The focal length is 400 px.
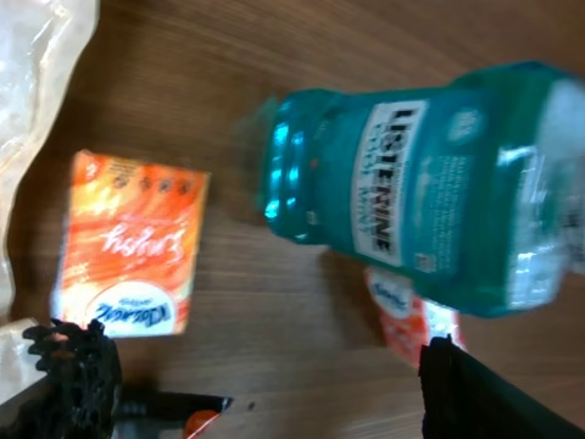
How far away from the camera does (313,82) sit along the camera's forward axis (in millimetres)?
217

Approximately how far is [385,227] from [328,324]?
136mm

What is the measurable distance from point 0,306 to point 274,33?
172 millimetres

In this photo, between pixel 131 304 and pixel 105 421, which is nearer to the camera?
pixel 105 421

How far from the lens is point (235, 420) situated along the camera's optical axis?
0.23 m

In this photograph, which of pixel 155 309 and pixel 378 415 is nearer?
pixel 155 309

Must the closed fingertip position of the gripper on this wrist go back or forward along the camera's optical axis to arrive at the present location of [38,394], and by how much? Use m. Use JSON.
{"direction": "back", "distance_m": 0.030}

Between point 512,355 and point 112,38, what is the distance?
17.01 inches

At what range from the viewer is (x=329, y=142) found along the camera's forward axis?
0.539 ft

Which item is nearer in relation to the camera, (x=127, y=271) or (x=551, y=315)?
(x=127, y=271)

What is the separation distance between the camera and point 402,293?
233mm

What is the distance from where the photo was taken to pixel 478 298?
4.61 inches

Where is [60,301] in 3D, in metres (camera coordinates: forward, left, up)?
(0.148, 0.090, -0.032)

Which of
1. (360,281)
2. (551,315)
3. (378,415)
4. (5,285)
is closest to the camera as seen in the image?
(5,285)

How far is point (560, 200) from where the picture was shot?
100 mm

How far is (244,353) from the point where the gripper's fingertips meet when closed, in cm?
14.0

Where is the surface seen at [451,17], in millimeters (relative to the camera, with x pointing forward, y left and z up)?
(263, -105, 133)

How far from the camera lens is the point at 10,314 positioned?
0.16m

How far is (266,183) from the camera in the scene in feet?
0.66

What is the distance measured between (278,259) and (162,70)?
0.12 meters

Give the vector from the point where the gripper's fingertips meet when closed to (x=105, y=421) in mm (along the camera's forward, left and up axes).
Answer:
(-10, 37, -11)

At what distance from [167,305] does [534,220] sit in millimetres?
136

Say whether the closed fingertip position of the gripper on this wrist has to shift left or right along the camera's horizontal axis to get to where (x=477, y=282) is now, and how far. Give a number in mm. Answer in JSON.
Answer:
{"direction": "right", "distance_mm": 58}

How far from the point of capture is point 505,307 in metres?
0.11

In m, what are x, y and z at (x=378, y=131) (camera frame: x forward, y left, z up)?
(0.142, -0.030, 0.031)

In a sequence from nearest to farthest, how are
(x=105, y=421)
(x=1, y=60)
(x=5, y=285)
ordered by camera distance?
1. (x=105, y=421)
2. (x=1, y=60)
3. (x=5, y=285)

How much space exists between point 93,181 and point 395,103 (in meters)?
0.11
